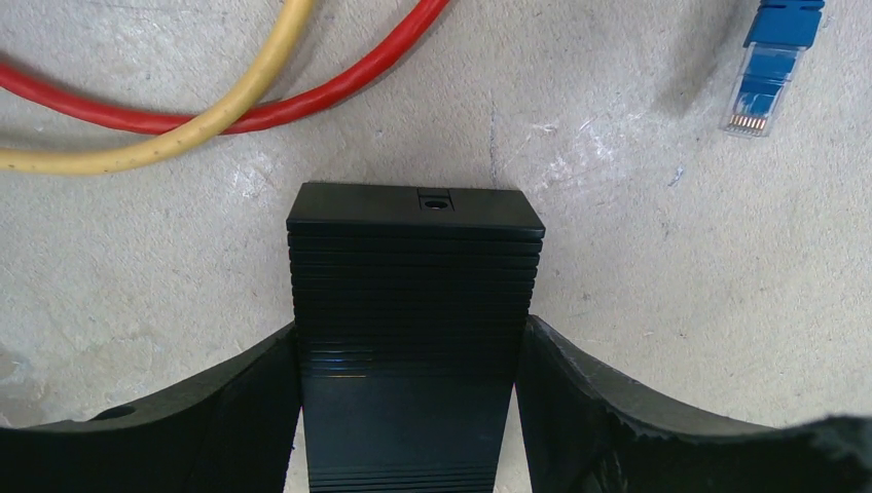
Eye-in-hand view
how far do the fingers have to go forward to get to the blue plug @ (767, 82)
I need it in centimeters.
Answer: Approx. 2.4 centimeters.
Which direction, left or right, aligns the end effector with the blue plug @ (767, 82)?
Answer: Right.
